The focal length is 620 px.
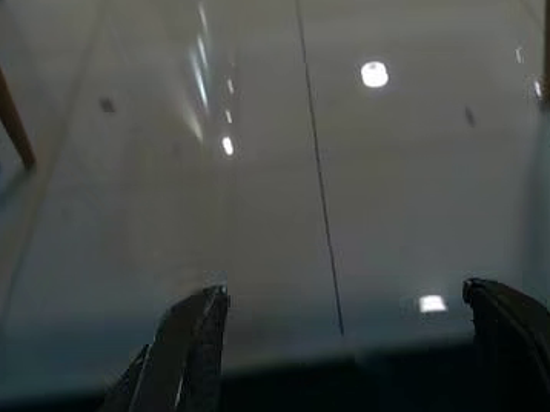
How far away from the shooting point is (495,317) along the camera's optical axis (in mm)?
73

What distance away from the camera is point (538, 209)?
1.01 metres

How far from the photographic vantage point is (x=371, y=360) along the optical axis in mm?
879

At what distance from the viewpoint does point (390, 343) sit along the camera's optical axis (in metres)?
0.89

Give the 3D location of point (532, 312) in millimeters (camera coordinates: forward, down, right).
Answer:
(91, 16, 38)

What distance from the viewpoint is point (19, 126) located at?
1235 millimetres

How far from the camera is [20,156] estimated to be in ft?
4.19

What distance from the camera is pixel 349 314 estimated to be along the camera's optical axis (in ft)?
3.07

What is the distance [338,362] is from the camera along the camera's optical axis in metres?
0.89

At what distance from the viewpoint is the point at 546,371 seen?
7.9 centimetres
